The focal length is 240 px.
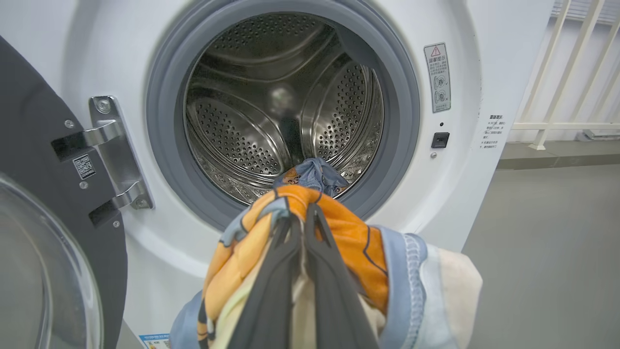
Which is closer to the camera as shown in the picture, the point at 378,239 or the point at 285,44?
the point at 378,239

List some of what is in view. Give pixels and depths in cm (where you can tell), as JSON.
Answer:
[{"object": "steel drum", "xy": [271, 107], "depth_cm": 61.5}, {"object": "washing machine door", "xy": [29, 194]}]

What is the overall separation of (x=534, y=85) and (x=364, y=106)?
1187mm

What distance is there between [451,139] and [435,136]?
0.027m

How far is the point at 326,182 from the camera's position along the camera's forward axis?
0.460 meters

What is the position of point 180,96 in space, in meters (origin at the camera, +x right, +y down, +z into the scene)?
(-0.141, -0.080, 0.260)

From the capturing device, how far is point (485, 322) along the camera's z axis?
547 millimetres

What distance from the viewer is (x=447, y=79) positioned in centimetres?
29.0

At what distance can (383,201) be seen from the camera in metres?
0.365

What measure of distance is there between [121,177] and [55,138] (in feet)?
0.297

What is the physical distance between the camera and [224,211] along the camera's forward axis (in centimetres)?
34.6

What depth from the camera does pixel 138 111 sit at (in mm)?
256

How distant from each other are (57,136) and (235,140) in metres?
0.485

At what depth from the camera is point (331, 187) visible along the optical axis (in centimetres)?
45.3

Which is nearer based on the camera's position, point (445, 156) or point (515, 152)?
point (445, 156)

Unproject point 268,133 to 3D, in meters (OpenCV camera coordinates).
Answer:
(-0.112, -0.099, 0.672)

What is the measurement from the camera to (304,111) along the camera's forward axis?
2.111 feet

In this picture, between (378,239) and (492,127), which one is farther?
(492,127)
